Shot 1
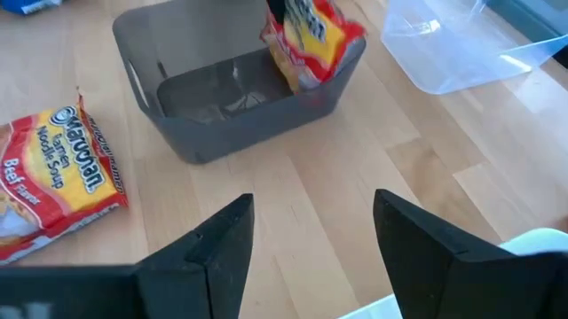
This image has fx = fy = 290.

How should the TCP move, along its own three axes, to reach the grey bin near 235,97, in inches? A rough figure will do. left 3 inches, up 0 inches and forward 9 inches
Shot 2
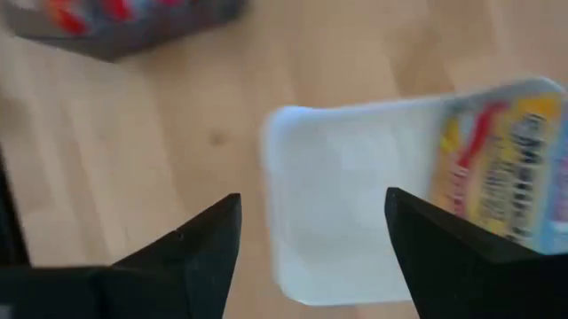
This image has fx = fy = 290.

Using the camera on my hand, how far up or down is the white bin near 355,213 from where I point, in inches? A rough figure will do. down 3 inches
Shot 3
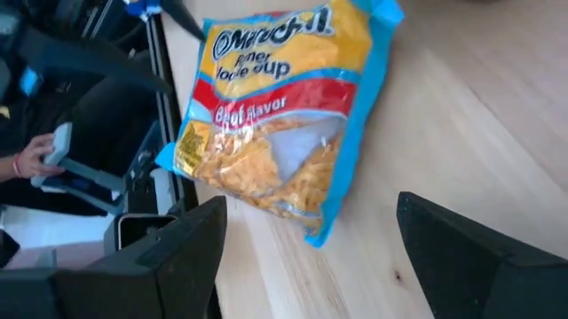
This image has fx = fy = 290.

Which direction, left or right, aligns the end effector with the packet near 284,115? left
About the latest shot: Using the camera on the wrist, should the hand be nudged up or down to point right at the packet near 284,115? up
